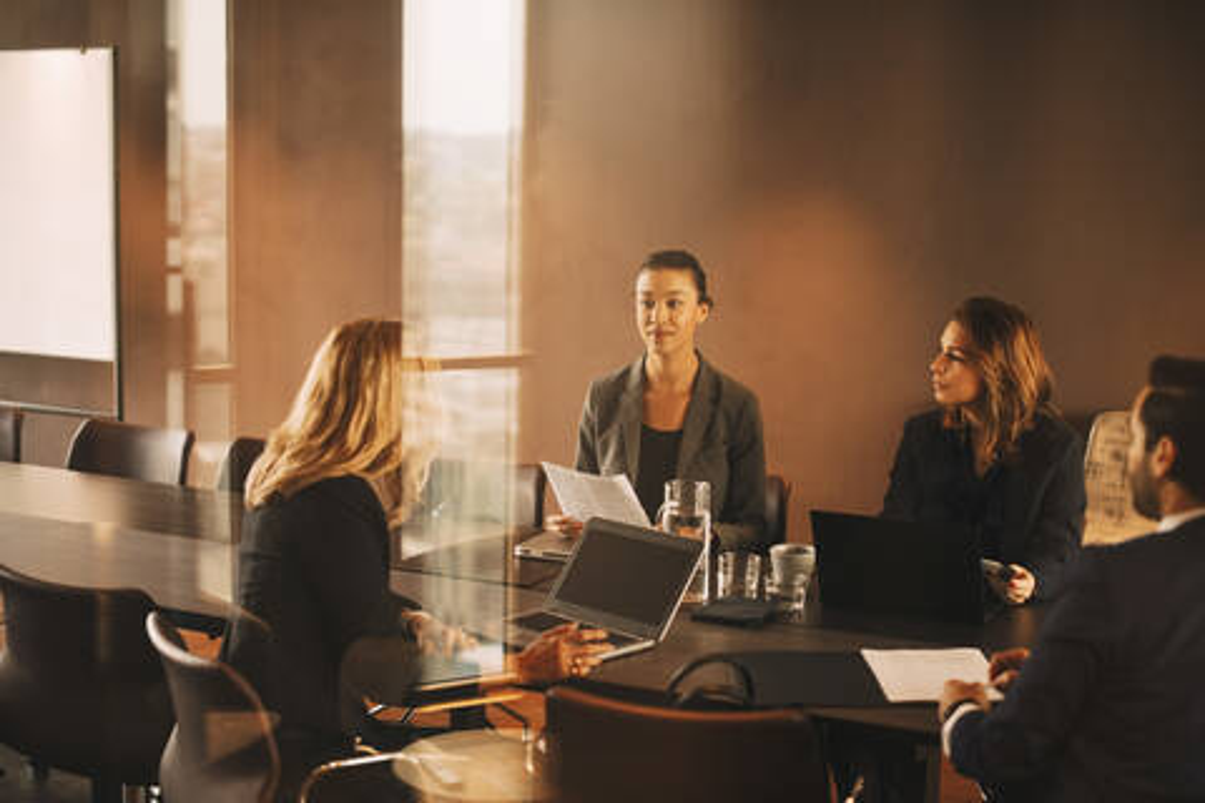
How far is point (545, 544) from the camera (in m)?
2.76
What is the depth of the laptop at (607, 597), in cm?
221.9
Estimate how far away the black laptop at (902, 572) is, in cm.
229.6
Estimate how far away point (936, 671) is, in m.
2.04
